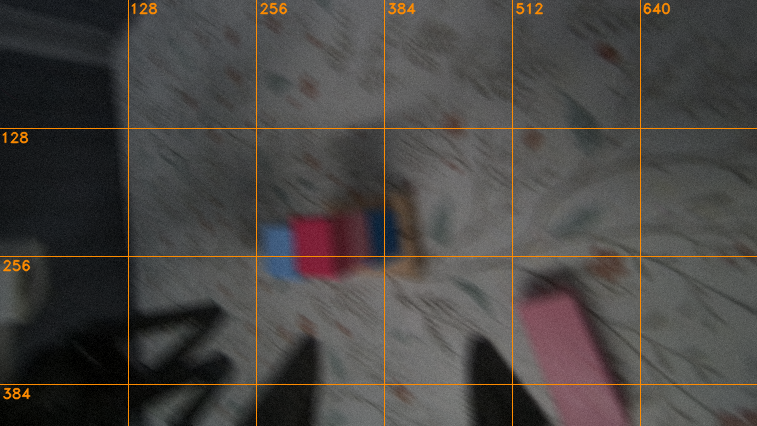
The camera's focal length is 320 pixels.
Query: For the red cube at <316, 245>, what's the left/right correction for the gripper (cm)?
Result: Left: 3.9 cm
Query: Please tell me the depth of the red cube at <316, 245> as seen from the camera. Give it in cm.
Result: About 17.0 cm
